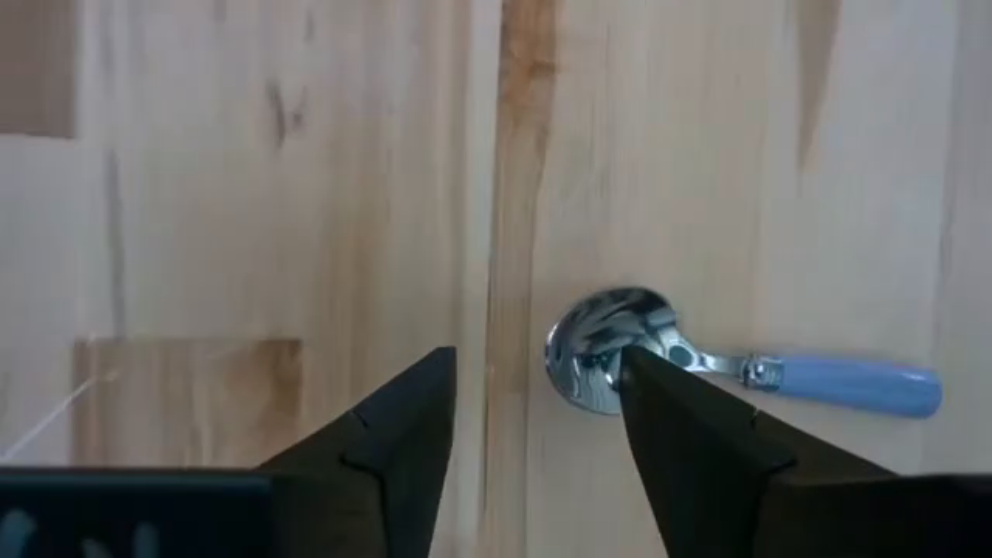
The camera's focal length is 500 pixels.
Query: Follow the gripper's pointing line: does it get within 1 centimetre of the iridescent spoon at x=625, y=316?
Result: no
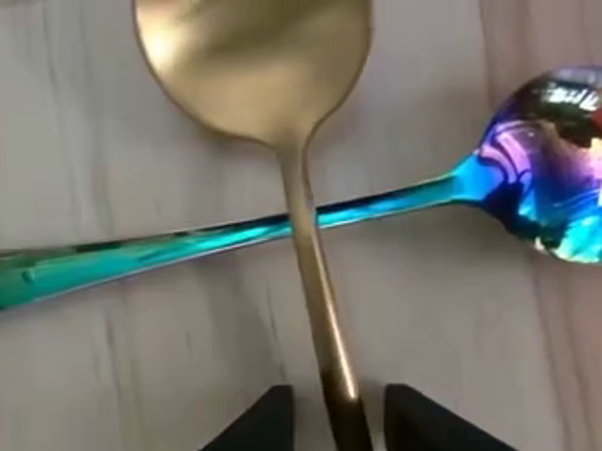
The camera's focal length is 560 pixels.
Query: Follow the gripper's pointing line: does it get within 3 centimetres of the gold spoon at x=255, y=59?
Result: no
